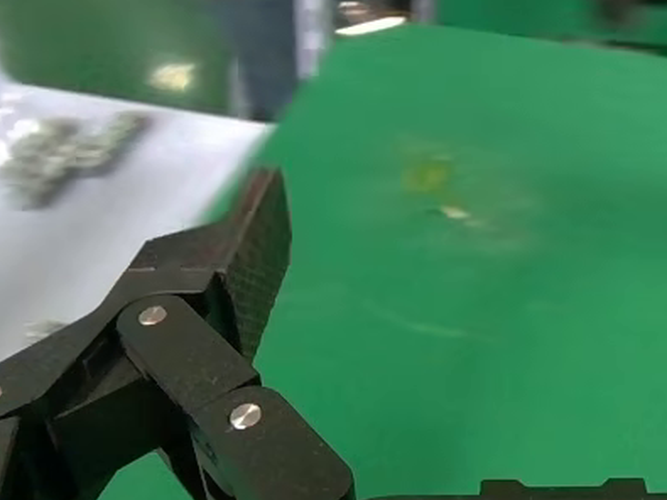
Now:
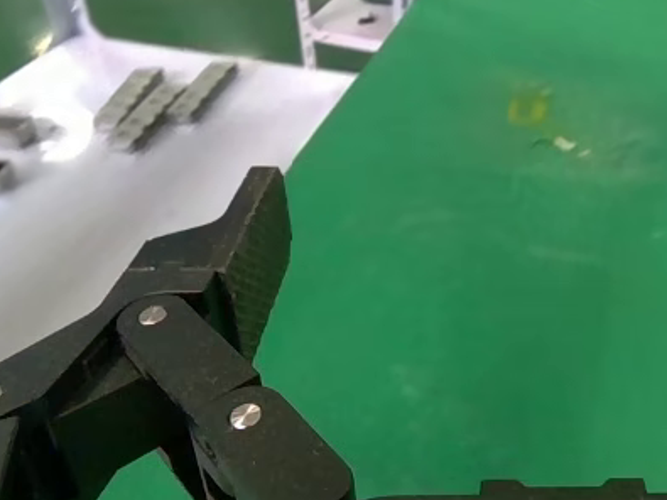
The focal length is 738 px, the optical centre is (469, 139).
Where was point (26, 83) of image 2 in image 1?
out of view
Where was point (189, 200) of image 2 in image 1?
[92, 260]
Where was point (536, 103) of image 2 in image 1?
[431, 170]
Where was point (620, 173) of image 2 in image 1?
[506, 242]
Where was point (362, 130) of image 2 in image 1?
hidden
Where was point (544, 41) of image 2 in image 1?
[446, 102]
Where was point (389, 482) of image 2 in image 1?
out of view
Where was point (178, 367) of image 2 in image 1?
on the gripper
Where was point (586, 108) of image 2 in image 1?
[480, 174]
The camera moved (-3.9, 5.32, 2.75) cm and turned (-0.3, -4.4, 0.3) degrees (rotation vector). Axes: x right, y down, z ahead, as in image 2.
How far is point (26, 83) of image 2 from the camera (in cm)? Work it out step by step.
In image 1: out of view, so can't triangulate
Depth by eye: about 78.8 cm
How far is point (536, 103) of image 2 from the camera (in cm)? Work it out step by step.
In image 1: (431, 170)
Lens distortion: small
With the camera's turn undone = (431, 170) rotated by (0.3, 4.4, -0.3) degrees = (488, 166)
Parallax in y = 166 - 103 = 63 px
Pixels from centre = 166 - 139 = 27 px
Depth = (focal length * move down - pixels from centre * move ahead) / parallax = (738 * 5.32 - 27 * 2.75) / 63 = (3926.16 - 74.25) / 63 = 3851.91 / 63 = 61.1 cm
